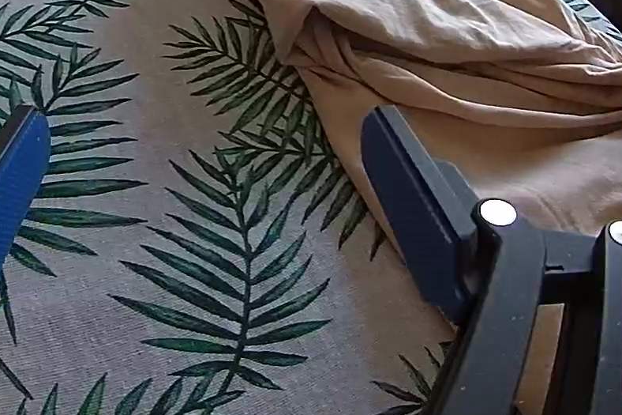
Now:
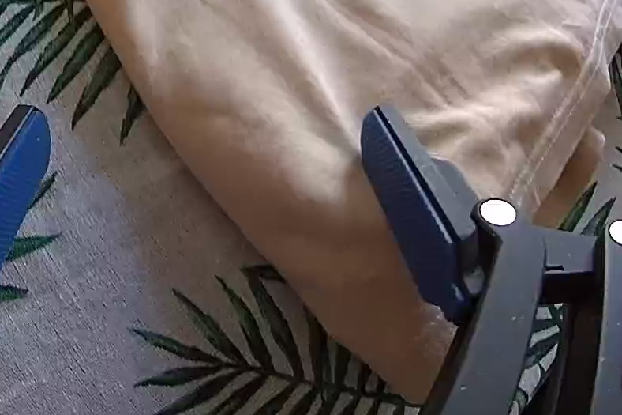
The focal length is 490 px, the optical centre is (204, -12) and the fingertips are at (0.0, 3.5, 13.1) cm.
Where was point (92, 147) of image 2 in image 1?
[351, 262]
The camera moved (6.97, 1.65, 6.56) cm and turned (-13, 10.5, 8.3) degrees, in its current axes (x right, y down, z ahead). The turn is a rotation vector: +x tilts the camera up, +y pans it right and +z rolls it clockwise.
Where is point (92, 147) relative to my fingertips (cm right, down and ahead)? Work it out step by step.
Same point in image 1: (351, 262)
Lens distortion: too large to triangulate
Depth ≈ 13.0 cm
Right of the camera ≈ -3.1 cm
Down from the camera ≈ 4.5 cm
Offset = (right, down, depth) - fingertips = (-3.1, 4.5, 13.0) - (0.0, 3.5, 13.1) = (-3.1, 1.0, -0.1) cm
Between the fingers? maybe
